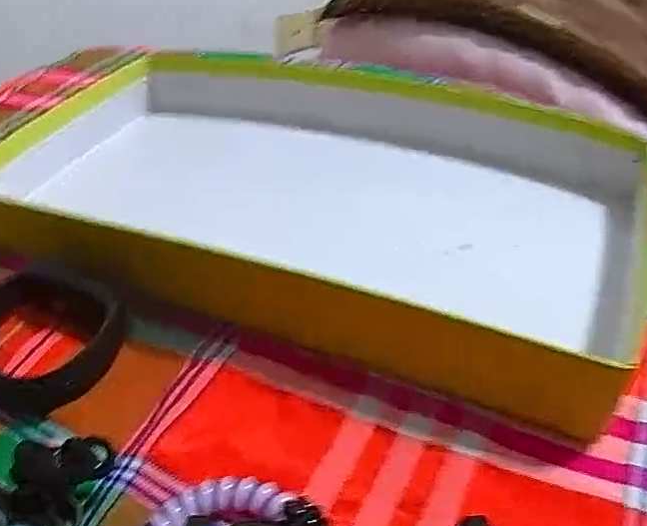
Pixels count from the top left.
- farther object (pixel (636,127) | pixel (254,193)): pixel (636,127)
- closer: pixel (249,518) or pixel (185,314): pixel (249,518)
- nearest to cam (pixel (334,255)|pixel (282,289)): pixel (282,289)
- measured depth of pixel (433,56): 489 mm
